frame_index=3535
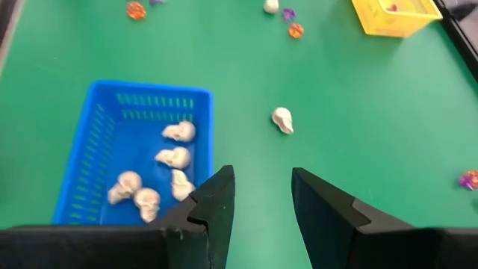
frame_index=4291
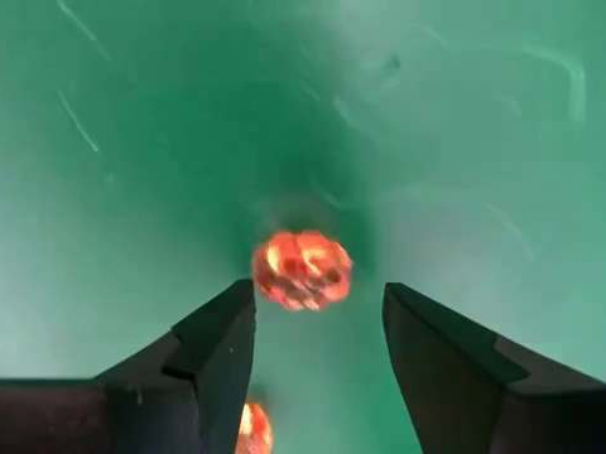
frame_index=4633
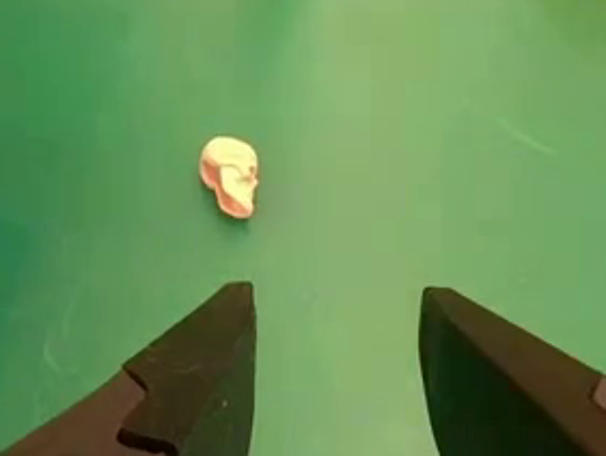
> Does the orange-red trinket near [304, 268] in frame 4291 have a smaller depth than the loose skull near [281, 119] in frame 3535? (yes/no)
Yes
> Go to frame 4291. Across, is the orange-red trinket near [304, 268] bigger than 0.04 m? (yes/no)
No
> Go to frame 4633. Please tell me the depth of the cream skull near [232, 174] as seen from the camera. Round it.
0.27 m
